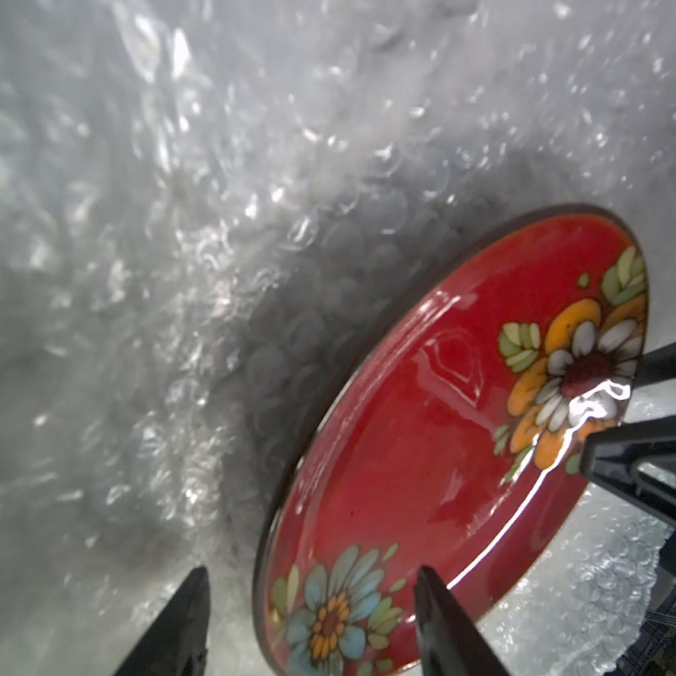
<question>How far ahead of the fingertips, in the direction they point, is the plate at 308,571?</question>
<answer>1.2 cm</answer>
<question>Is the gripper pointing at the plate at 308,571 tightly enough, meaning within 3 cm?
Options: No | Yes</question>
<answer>Yes</answer>
